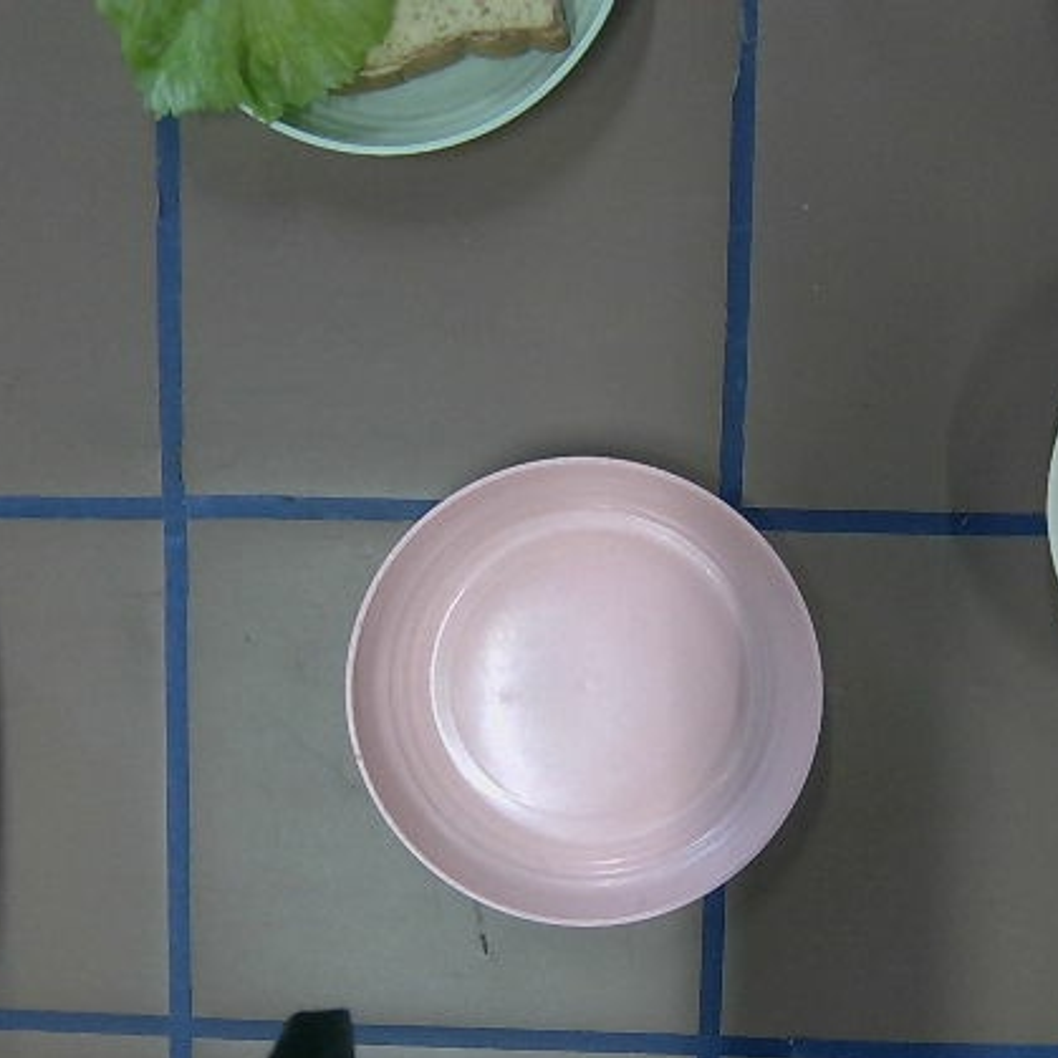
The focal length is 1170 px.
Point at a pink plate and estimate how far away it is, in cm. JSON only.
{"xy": [584, 688], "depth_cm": 51.6}
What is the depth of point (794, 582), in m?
0.512
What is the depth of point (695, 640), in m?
0.512
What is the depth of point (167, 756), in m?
0.525
